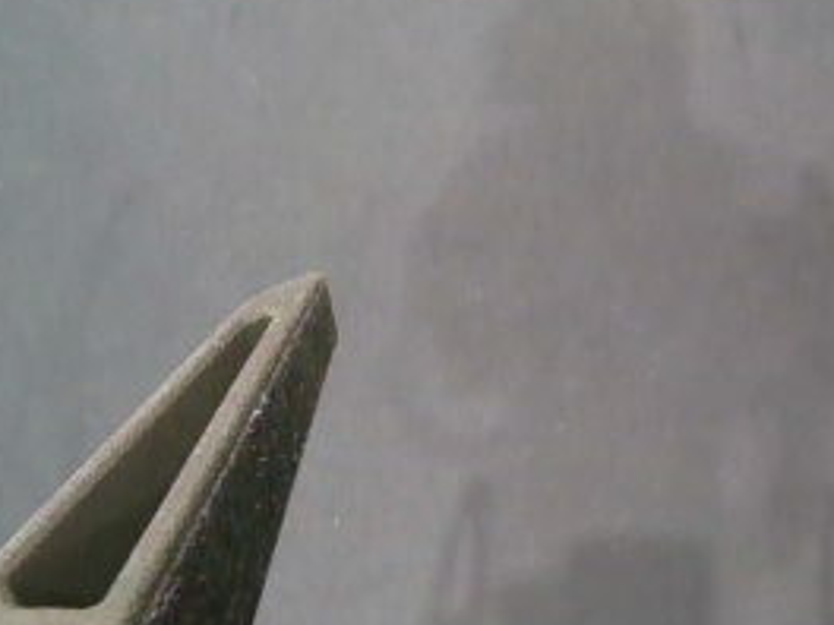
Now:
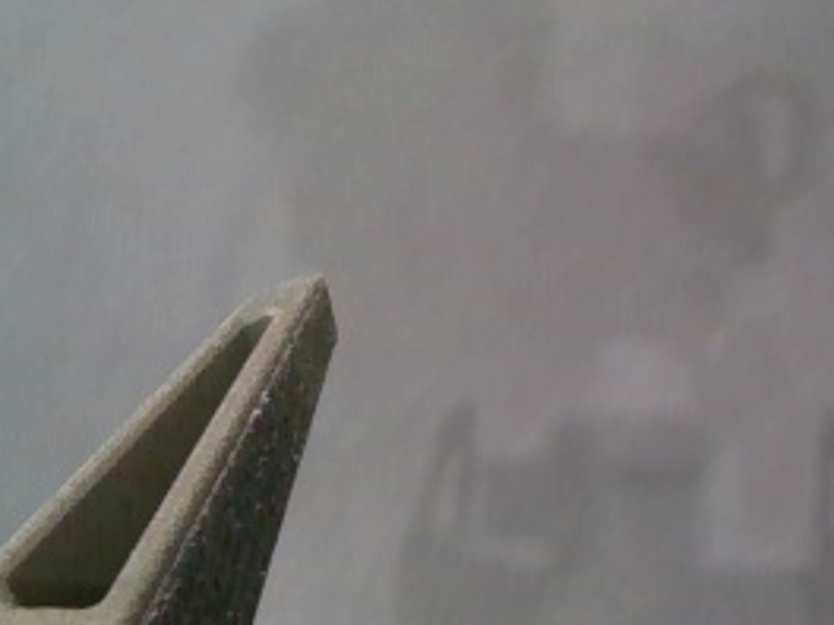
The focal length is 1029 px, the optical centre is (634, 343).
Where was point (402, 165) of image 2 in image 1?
[618, 82]
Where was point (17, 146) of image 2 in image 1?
out of view
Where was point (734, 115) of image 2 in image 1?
out of view
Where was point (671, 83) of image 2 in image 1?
out of view
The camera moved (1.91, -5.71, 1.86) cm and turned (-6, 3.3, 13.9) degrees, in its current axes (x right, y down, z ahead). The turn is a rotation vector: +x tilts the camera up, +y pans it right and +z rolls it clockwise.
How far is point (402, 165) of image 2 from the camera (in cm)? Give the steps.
Same point in image 1: (618, 82)
Lens distortion: small
Corrected for the turn = (618, 82) rotated by (6, -3.3, -13.9) degrees = (480, -17)
Shift in y = -17 − 165 = -182 px
Pixels from centre = -17 − 343 = -360 px
Depth = (focal length × move down − pixels from centre × move ahead) ÷ shift = (1029 × (-5.71) − (-360) × 1.86) ÷ (-182) = (-5875.59 − (-669.6)) ÷ (-182) = -5205.99 ÷ (-182) = 28.6 cm
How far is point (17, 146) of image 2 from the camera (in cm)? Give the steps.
Same point in image 1: out of view, so can't triangulate
Depth ≈ 28.0 cm
